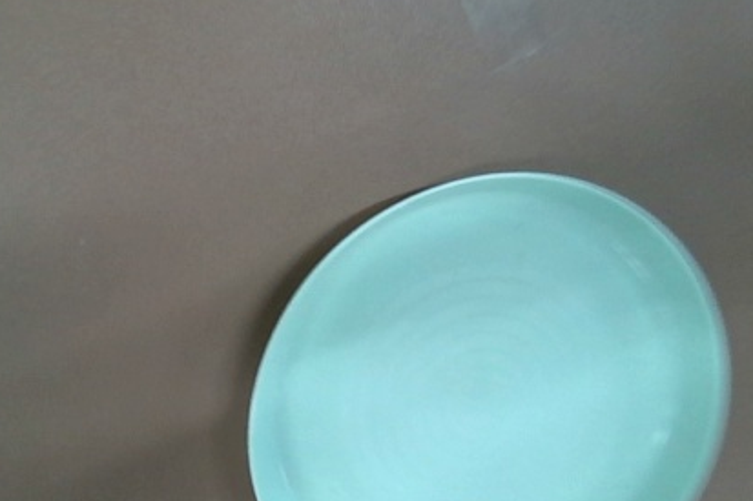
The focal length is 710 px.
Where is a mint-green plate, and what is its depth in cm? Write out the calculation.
Pixel: (507, 348)
Edges: (252, 468), (724, 333)
Span in the image = √((724 - 252)² + (468 - 333)²) = 491 px
Real span ≈ 18.8 cm
Distance from the camera = focal length · real span / span in the image = 710 · 18.8 / 491 = 27.2 cm
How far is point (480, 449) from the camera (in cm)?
27.5
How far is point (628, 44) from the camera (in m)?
0.251
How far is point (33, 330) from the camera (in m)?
0.241
